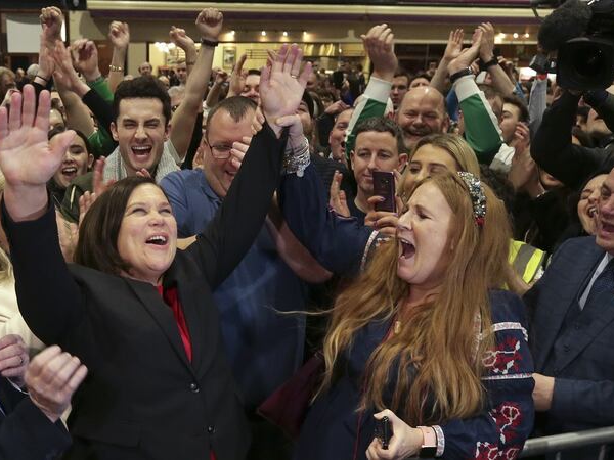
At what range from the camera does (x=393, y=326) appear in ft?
7.33

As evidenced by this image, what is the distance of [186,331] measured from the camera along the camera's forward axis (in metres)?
2.20

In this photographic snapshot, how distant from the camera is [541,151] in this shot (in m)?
3.40

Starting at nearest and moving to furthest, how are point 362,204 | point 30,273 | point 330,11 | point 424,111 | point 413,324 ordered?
point 30,273, point 413,324, point 362,204, point 424,111, point 330,11

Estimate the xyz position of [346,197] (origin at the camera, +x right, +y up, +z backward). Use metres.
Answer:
(0.17, 0.14, -3.33)

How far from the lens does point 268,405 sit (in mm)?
2369

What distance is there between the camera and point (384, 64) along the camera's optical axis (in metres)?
3.94

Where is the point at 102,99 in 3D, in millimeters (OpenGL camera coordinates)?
(-1136, 726, -4334)

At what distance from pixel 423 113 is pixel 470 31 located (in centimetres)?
1901

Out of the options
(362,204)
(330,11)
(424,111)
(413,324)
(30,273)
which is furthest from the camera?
(330,11)

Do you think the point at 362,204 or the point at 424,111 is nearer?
the point at 362,204

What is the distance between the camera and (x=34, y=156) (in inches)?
69.1

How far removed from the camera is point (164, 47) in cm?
2058

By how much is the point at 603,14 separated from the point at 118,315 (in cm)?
216

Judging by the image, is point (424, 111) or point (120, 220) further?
point (424, 111)

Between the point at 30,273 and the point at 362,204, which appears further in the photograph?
the point at 362,204

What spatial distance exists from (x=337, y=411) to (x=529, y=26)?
21.6 m

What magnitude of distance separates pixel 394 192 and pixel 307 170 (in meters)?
0.44

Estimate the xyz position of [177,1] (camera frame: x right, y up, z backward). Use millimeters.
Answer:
(-3400, 6009, -20433)

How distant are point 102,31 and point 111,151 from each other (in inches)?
679

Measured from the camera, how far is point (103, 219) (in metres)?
2.24

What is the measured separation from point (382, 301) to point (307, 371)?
0.32m

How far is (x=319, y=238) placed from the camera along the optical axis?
8.32 ft
